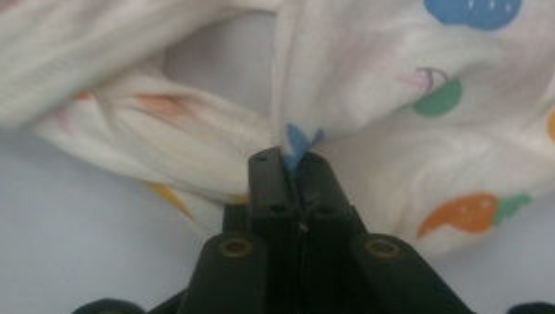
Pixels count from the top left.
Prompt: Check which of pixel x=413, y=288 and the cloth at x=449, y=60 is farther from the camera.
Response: cloth at x=449, y=60

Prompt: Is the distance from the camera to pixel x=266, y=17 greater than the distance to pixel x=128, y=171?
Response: Yes.

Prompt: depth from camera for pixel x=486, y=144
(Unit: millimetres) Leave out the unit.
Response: 126

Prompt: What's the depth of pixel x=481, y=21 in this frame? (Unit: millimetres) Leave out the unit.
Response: 131

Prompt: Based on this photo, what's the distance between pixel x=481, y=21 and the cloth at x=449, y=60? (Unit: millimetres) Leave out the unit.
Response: 25

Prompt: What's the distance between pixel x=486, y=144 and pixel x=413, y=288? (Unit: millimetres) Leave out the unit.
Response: 79

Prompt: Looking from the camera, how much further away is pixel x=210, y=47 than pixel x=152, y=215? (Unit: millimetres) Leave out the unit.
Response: 25

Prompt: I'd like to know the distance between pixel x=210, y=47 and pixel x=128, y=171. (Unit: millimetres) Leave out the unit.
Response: 59

